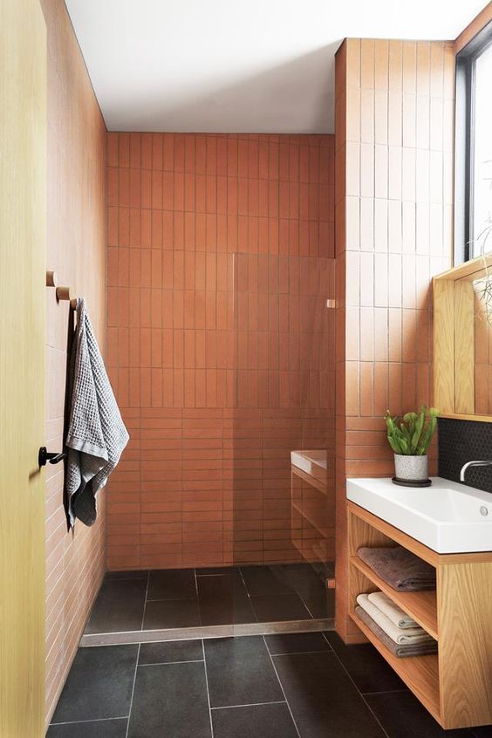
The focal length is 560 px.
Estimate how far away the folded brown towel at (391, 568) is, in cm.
208.0
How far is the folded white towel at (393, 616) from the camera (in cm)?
198.9
